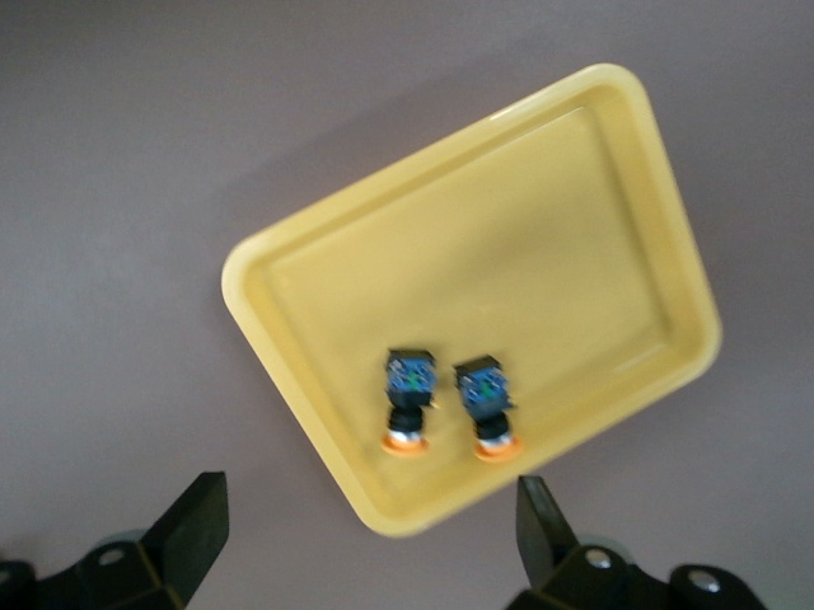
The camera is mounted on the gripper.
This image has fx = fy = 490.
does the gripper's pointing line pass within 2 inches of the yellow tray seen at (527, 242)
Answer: No
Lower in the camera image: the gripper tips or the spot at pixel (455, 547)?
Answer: In the camera image, the spot at pixel (455, 547) appears lower than the gripper tips.
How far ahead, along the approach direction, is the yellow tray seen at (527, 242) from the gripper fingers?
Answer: The yellow tray seen at (527, 242) is 24.1 centimeters ahead.
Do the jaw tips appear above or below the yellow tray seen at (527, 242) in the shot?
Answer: In the shot, the jaw tips are below the yellow tray seen at (527, 242).
